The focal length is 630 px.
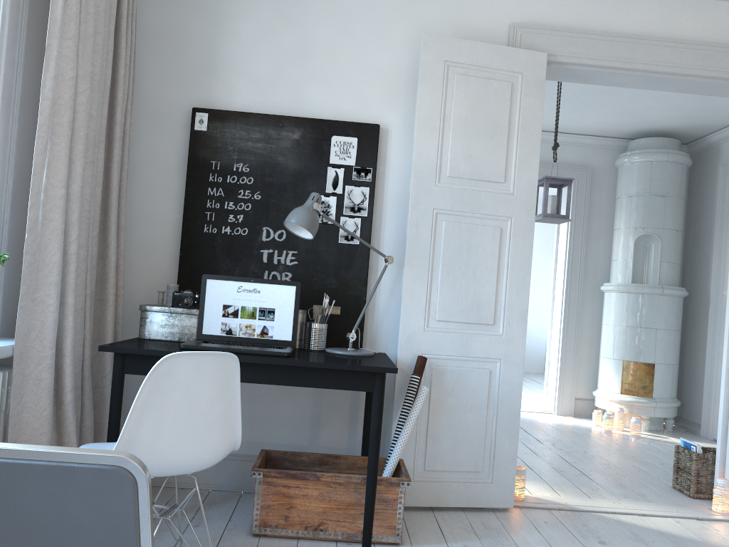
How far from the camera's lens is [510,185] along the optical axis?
3.20m

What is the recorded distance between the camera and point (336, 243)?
319 cm

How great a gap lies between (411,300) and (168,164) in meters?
1.42

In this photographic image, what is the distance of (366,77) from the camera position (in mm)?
3269

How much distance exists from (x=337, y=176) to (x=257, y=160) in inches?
16.1

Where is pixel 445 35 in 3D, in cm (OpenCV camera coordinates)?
(40, -123, 313)

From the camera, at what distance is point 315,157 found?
320cm

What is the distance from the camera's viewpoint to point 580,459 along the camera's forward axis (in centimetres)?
445

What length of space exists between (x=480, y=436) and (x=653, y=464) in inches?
81.6

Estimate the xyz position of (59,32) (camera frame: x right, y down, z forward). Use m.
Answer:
(-1.13, -0.93, 2.33)

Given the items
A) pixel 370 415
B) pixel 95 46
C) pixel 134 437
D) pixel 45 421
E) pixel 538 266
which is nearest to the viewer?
pixel 134 437

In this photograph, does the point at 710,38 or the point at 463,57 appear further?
the point at 710,38

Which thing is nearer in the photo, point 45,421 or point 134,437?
point 134,437

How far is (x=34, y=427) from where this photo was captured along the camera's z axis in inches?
94.4

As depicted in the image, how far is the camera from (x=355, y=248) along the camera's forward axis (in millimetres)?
3195

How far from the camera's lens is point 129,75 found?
307cm

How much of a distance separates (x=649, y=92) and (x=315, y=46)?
3067 millimetres

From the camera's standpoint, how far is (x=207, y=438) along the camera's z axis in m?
2.01

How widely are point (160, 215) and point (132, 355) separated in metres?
0.97

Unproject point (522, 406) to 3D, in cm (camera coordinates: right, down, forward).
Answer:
(168, 129, 671)

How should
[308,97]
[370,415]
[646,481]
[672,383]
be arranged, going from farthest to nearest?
[672,383]
[646,481]
[308,97]
[370,415]

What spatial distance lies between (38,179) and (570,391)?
535 cm

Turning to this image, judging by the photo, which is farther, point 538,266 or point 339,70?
point 538,266
